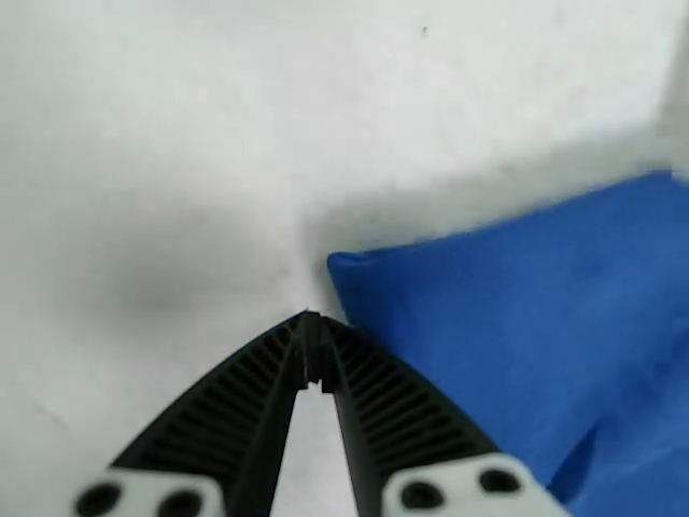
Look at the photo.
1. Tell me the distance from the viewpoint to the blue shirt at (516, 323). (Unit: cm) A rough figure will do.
14 cm
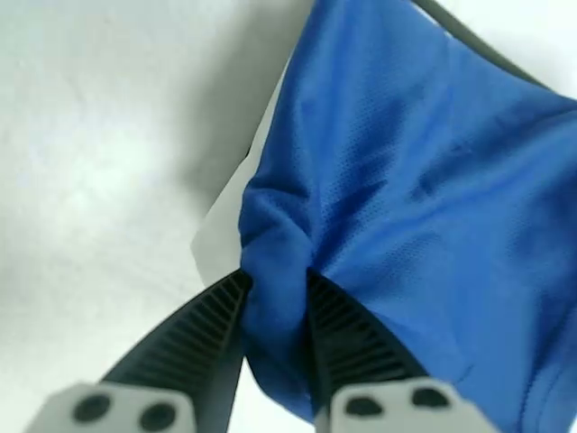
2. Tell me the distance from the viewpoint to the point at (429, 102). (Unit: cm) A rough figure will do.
17 cm
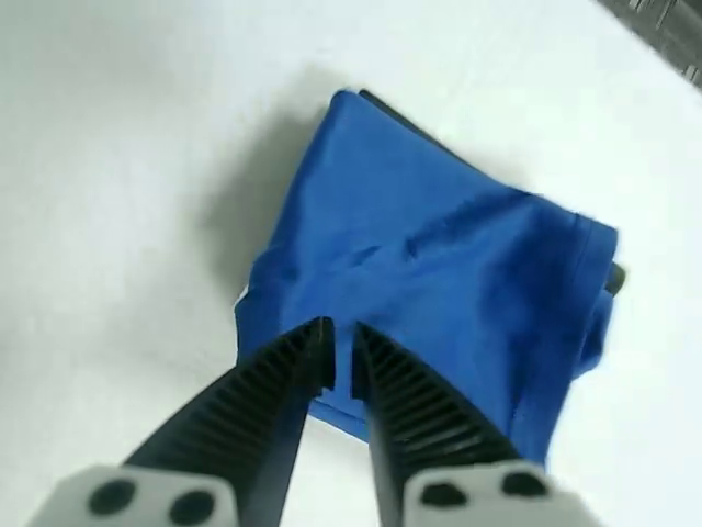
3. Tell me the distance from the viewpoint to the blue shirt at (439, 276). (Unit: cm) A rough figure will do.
25 cm
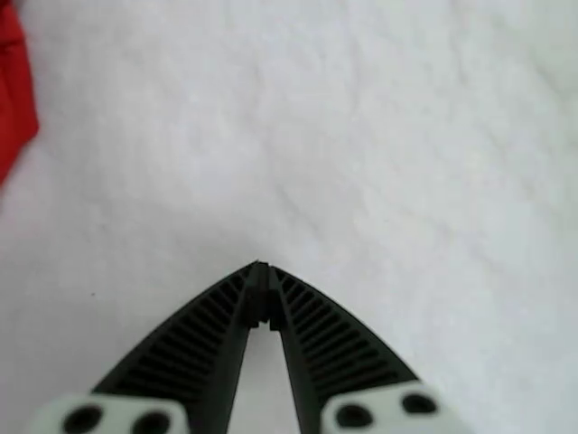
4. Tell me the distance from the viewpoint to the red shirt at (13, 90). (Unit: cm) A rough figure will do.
12 cm
